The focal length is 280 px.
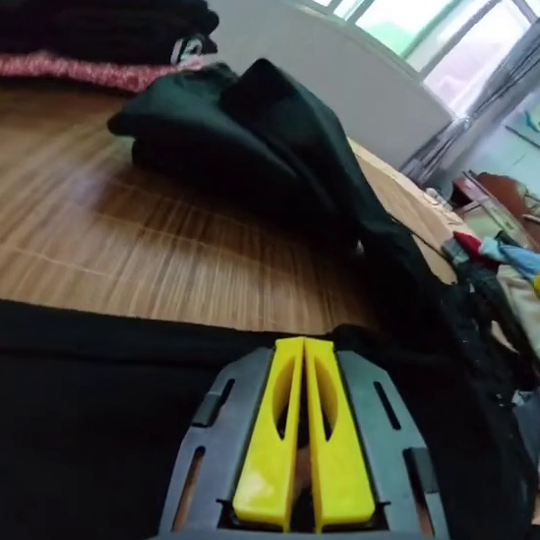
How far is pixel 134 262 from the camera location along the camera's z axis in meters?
0.33

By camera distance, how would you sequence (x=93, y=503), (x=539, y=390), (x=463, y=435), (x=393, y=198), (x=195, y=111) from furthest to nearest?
(x=393, y=198)
(x=539, y=390)
(x=195, y=111)
(x=463, y=435)
(x=93, y=503)

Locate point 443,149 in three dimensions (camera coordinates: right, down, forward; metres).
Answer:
(2.206, -1.771, 3.192)

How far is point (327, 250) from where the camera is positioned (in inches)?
22.70

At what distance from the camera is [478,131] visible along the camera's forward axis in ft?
9.83

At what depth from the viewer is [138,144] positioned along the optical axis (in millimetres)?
433

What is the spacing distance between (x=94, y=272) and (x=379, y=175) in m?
1.76

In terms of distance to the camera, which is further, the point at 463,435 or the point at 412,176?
the point at 412,176

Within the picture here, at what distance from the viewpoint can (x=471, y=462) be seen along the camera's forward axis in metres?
0.27

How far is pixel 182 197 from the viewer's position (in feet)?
1.57

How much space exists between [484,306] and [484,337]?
5.38 inches

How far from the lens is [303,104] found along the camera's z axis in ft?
1.65

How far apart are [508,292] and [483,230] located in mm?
1891

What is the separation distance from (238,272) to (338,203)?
0.22 meters

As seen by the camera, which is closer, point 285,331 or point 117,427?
point 117,427

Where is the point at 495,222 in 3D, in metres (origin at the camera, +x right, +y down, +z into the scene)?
(2.181, -0.624, 2.225)

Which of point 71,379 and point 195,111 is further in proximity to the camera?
point 195,111

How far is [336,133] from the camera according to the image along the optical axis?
1.693 feet

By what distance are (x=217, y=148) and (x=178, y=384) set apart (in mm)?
360

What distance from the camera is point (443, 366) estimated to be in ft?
1.19

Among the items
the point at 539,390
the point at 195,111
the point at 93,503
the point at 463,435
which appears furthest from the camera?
the point at 539,390

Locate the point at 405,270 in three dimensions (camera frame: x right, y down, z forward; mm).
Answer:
(223, -9, 431)

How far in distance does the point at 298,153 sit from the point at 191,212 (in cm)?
20.8
